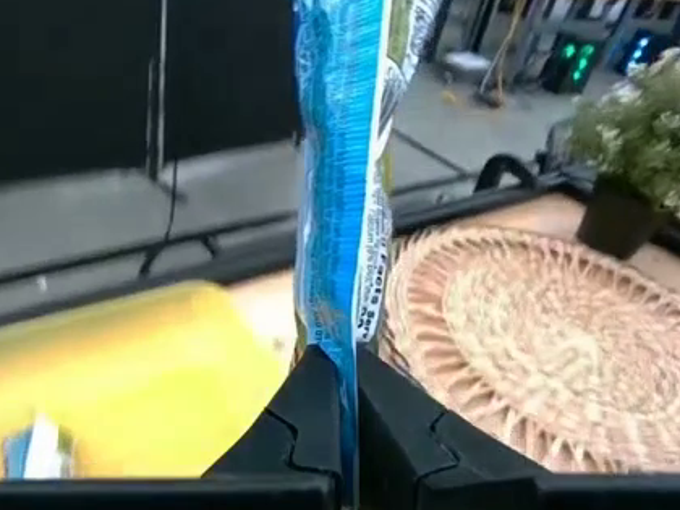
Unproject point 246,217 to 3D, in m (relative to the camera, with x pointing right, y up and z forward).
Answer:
(-0.381, 0.150, 2.104)

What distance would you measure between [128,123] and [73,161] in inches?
10.38

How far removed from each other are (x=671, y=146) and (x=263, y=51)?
6.623ft

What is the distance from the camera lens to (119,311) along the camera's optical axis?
0.357m

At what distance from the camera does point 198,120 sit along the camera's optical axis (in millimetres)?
2236

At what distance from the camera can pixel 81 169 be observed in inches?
79.42

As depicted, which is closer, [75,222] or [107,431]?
[107,431]

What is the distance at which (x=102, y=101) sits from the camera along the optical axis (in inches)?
76.07

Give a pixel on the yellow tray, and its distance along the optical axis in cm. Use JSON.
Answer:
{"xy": [99, 376], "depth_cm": 33.0}

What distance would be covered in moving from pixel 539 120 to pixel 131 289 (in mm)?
4049

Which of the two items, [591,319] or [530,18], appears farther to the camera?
[530,18]

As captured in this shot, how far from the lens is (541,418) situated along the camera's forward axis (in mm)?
393

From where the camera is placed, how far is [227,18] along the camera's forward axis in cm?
208.3

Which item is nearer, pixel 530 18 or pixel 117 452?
pixel 117 452

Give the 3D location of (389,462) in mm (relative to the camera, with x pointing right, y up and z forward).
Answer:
(6, -28, 71)

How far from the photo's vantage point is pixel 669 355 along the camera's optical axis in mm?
494

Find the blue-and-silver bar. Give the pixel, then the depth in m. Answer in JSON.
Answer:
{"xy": [331, 358], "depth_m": 0.097}

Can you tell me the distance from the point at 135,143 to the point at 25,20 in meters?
0.589

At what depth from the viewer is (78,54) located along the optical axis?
5.887 ft
